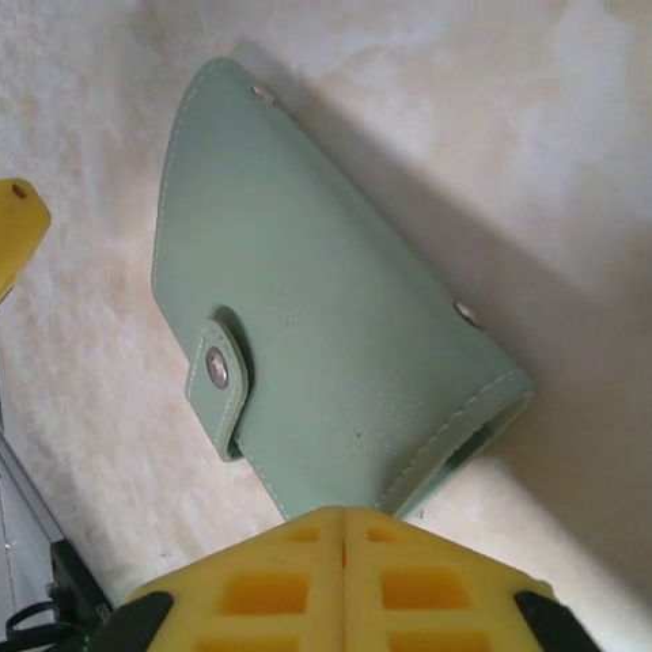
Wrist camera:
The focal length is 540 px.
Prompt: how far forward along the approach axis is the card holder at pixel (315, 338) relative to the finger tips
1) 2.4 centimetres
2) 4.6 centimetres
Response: 1) 2.4 centimetres

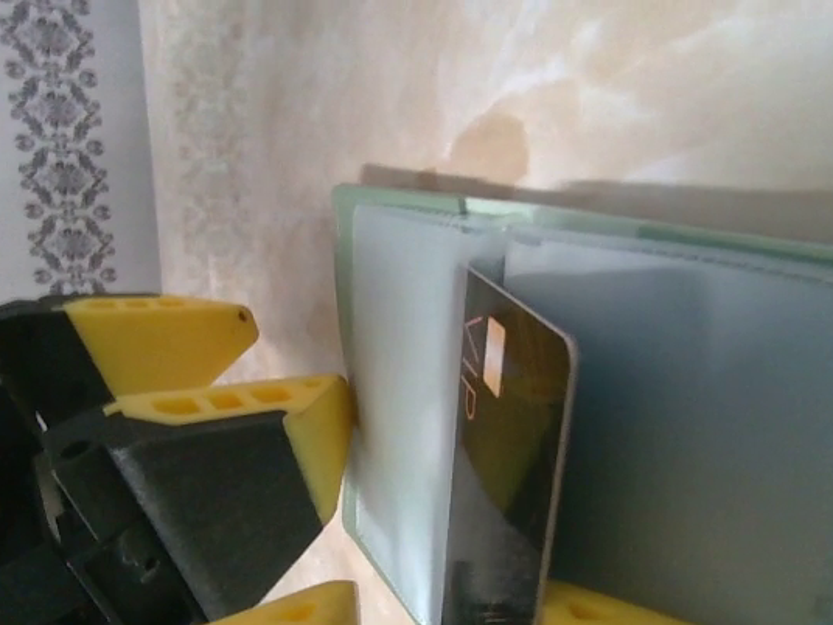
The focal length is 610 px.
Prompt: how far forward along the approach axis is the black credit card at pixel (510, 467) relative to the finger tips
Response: 1.3 centimetres

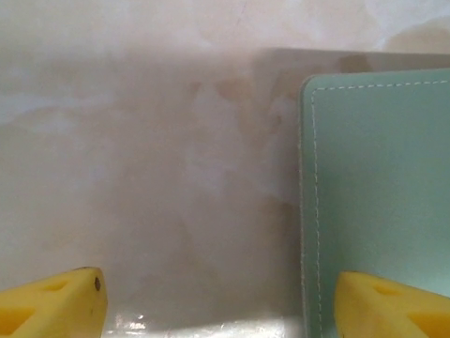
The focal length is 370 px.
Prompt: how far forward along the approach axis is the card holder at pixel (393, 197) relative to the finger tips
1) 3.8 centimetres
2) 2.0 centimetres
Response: 2) 2.0 centimetres

